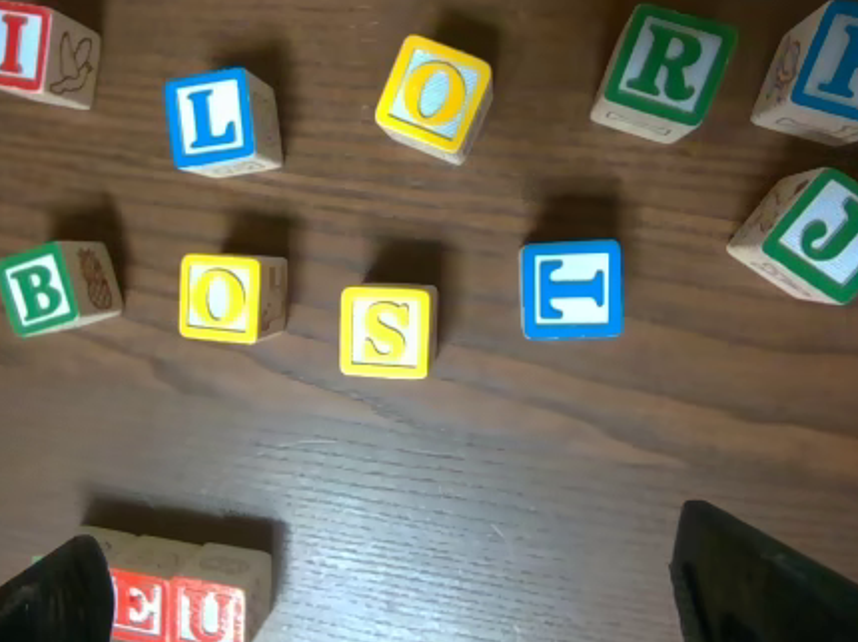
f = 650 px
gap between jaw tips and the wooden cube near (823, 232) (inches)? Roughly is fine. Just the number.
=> 7
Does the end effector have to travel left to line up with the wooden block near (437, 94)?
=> no
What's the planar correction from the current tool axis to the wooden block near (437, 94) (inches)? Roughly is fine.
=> right 1, then up 2
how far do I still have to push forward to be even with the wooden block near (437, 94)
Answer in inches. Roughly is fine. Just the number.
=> 6
